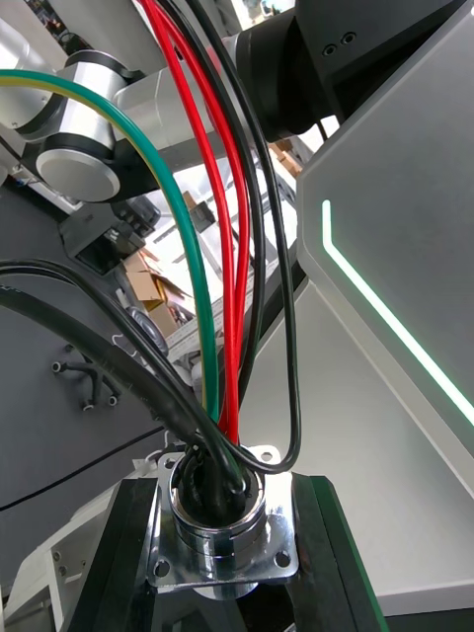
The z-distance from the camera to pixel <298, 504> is 3.8 inches.
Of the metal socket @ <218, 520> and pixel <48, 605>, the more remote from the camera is pixel <48, 605>.
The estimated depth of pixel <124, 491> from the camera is 3.9 inches.
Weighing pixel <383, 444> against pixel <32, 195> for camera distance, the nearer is pixel <383, 444>.
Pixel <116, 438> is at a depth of 80.4 inches.
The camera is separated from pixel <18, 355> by 67.2 inches.
